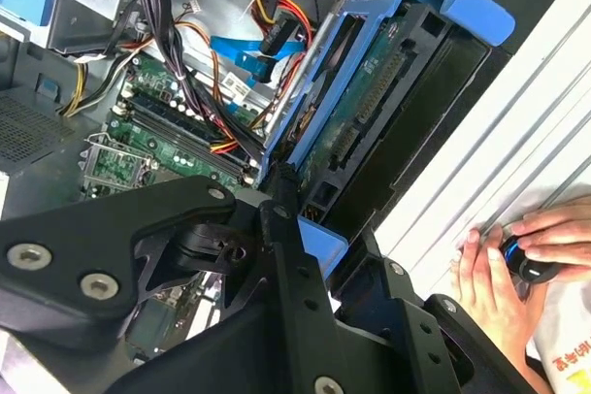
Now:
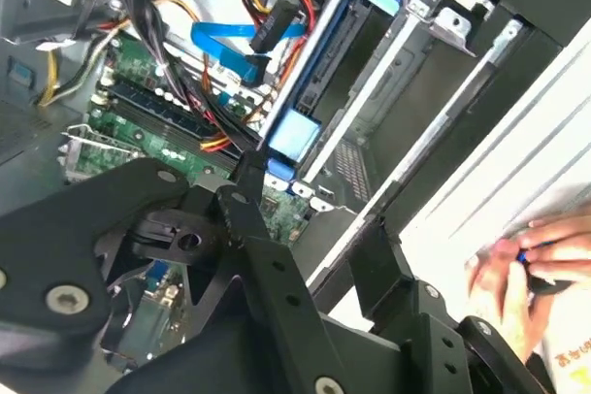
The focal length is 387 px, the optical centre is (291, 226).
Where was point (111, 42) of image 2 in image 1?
[132, 60]
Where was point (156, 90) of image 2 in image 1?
[171, 102]
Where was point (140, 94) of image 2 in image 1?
[155, 106]
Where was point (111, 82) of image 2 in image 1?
[130, 94]
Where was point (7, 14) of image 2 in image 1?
[58, 28]
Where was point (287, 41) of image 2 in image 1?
[289, 57]
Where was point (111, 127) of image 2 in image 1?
[127, 136]
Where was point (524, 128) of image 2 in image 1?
[498, 137]
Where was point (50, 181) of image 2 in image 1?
[69, 185]
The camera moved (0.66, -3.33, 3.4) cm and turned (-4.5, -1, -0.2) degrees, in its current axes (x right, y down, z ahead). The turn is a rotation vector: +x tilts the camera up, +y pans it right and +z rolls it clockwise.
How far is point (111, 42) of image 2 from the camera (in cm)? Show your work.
Same point in image 1: (132, 60)
Lens distortion: small
Without the rotation = (132, 60) rotated by (4.5, 1, 0.2) degrees = (135, 23)
Shift in x = 135 - 111 = 24 px
Pixels from centre = 135 - 291 = -156 px
Depth = (focal length × move right - pixels from centre × move ahead) / shift = (387 × 0.66 - (-156) × 3.4) / 24 = (255.42 - (-530.4)) / 24 = 785.82 / 24 = 32.7 cm
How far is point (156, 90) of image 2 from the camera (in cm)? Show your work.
Same point in image 1: (171, 102)
Lens distortion: small
Without the rotation = (171, 102) rotated by (4.5, 1, 0.2) degrees = (176, 68)
Shift in y = 68 - 90 = -22 px
Pixels from centre = 68 - 226 = -158 px
Depth = (focal length × move down - pixels from centre × move ahead) / shift = (387 × (-3.33) - (-158) × 3.4) / (-22) = (-1288.71 - (-537.2)) / (-22) = -751.51 / (-22) = 34.2 cm
